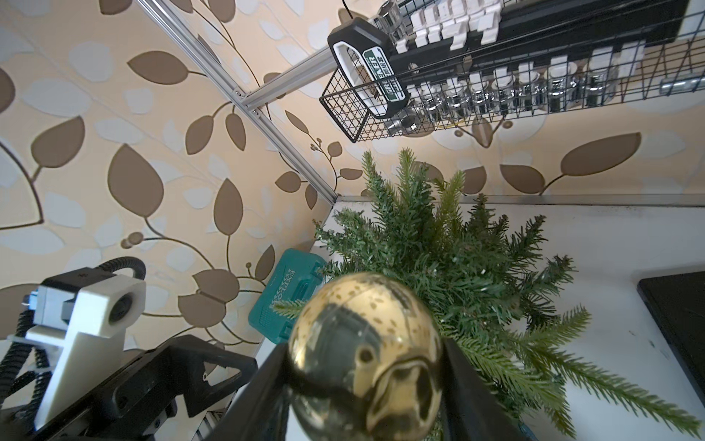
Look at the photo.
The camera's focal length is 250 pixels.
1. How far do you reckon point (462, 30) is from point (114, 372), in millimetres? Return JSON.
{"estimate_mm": 402}
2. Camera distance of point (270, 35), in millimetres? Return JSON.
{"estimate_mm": 527}
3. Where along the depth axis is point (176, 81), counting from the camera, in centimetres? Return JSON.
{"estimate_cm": 63.8}
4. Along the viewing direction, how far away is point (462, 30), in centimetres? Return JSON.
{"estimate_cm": 21.7}
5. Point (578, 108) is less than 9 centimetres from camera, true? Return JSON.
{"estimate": false}
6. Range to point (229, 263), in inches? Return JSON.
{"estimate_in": 30.0}
